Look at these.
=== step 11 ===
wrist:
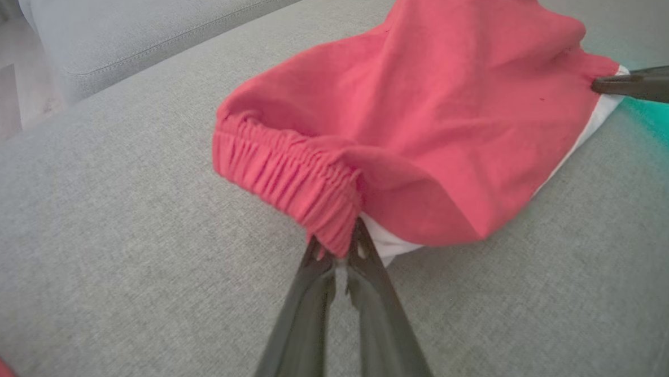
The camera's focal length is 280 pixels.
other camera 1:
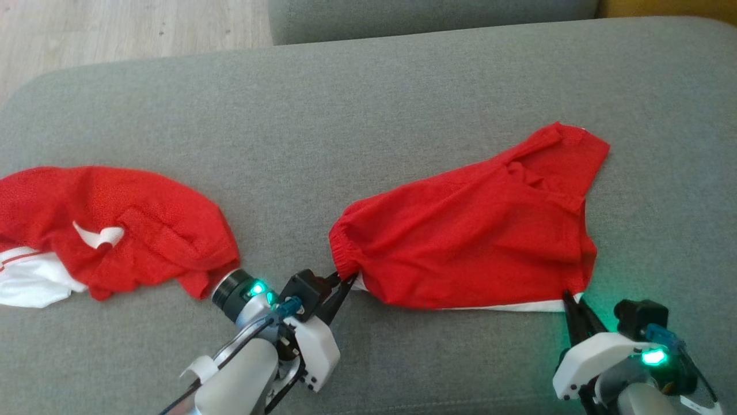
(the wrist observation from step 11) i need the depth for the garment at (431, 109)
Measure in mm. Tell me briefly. Roughly 142 millimetres.
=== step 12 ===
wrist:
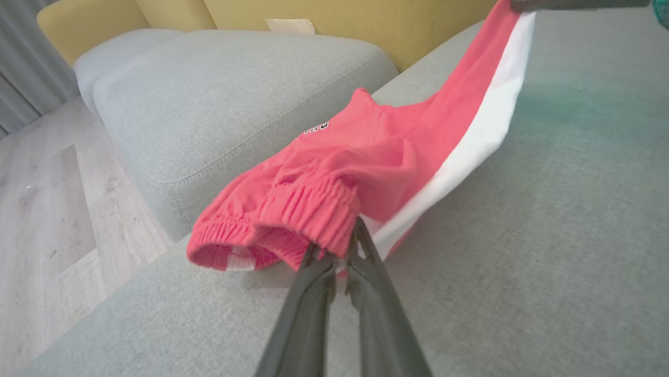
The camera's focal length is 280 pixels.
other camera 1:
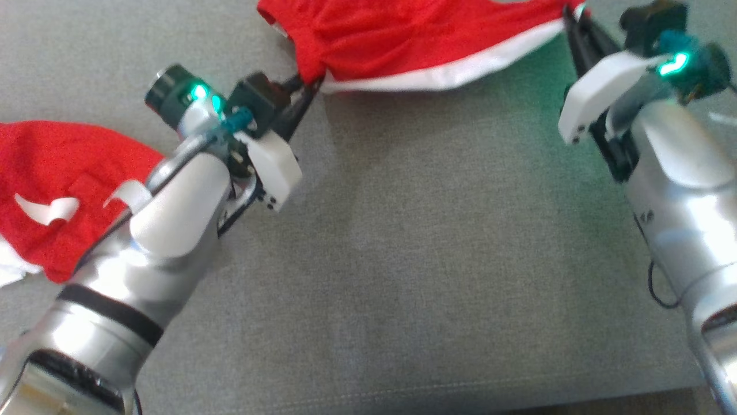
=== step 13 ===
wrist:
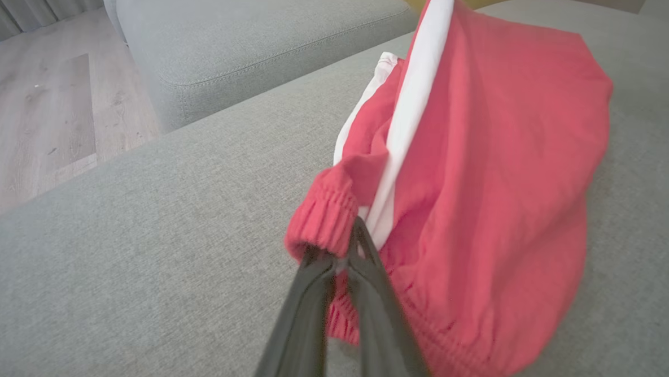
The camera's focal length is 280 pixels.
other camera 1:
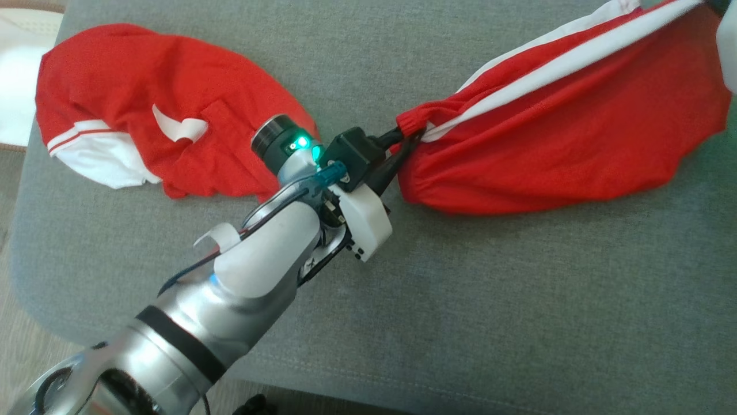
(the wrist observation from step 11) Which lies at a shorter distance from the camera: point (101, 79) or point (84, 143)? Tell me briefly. Point (84, 143), I think.
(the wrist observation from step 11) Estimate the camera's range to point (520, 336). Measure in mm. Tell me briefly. Estimated at 108 millimetres.
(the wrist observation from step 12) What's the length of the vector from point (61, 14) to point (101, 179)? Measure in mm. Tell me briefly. Roughly 1470 millimetres.
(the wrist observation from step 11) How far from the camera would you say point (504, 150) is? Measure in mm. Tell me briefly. About 141 millimetres from the camera.
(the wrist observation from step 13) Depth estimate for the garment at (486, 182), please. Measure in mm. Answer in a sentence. It's 138 millimetres away.
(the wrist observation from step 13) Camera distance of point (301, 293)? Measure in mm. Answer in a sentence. The depth is 71 millimetres.
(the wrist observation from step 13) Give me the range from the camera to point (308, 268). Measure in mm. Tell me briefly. Looks like 79 millimetres.
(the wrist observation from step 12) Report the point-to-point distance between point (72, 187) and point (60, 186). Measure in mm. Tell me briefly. Straight line: 126 millimetres.
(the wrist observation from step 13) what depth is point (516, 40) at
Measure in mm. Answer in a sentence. Its depth is about 218 millimetres.
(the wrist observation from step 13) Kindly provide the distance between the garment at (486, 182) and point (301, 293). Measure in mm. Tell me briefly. roughly 114 millimetres
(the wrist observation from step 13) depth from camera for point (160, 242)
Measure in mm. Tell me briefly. Roughly 170 millimetres.
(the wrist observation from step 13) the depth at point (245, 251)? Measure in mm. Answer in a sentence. I'd estimate 158 millimetres.
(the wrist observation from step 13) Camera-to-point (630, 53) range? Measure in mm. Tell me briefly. 280 millimetres, roughly.
